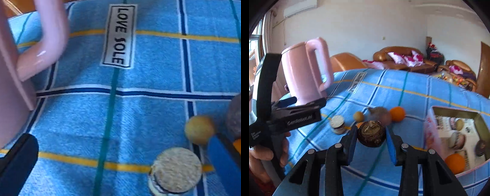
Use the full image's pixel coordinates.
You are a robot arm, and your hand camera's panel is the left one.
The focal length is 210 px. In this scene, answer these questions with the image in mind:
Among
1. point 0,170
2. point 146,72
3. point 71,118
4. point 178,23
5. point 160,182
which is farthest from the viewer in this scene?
point 178,23

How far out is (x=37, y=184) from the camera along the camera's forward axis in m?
0.146

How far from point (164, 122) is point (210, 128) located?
0.142ft

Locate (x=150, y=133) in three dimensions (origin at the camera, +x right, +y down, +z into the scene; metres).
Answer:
(0.026, 0.030, 0.177)

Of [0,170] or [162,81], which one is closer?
[0,170]

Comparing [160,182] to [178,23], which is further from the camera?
[178,23]

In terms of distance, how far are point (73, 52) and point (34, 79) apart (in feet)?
0.188

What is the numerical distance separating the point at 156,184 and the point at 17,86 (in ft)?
0.482

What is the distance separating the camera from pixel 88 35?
9.70 inches

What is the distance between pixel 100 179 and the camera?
15.1 centimetres

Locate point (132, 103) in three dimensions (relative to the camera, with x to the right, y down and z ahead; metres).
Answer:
(0.011, 0.005, 0.200)

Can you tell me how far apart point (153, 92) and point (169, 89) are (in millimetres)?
17

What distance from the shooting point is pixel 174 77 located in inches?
8.52

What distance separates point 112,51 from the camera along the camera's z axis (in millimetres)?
237

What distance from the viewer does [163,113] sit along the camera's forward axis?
0.192 meters

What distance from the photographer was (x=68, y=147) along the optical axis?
0.561 ft

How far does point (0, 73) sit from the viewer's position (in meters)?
0.158

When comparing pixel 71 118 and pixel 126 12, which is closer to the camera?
pixel 71 118

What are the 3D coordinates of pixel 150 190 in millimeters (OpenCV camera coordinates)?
(21, 66, 139)

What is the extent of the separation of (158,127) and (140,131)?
0.055 feet

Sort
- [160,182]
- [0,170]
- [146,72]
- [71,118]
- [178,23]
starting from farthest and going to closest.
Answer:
[178,23]
[146,72]
[71,118]
[160,182]
[0,170]

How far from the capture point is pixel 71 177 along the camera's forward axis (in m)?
0.150

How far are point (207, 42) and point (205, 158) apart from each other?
0.143 meters
